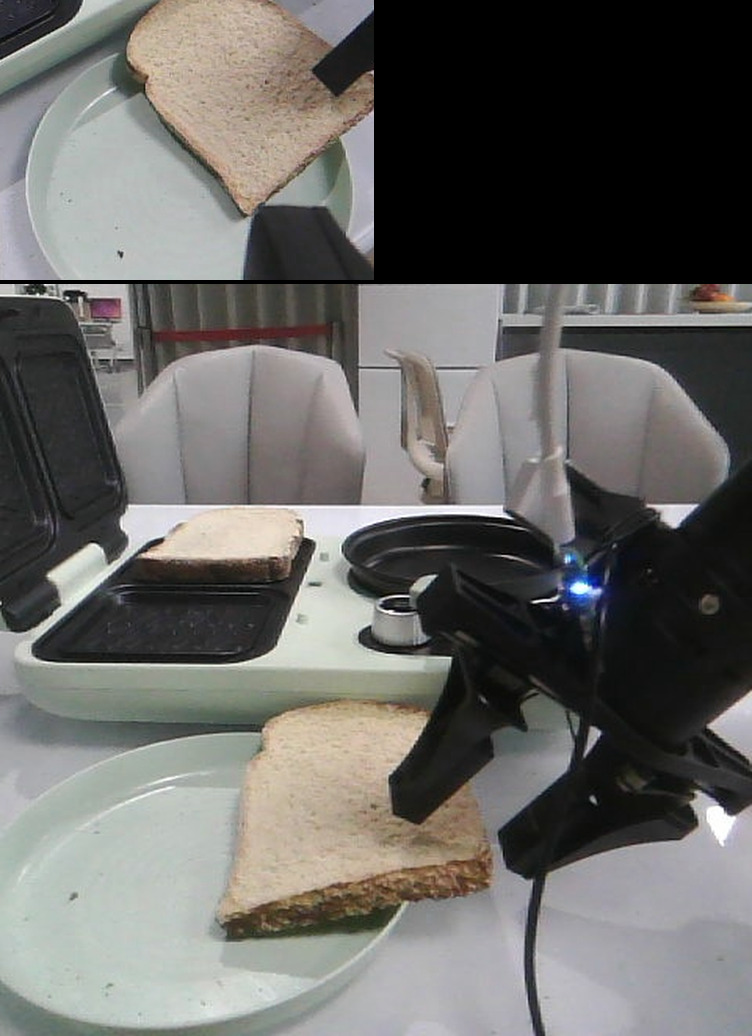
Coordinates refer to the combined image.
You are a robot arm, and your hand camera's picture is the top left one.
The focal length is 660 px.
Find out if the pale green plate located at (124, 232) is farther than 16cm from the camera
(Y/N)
Y

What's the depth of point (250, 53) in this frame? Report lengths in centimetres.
43.2cm, roughly.

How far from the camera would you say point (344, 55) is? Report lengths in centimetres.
About 36.8cm.

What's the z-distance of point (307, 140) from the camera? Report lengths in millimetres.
It's 403mm away.

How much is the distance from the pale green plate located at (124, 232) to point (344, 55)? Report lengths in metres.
I'd say 0.157m.

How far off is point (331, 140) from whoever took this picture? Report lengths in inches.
That's 15.9in.

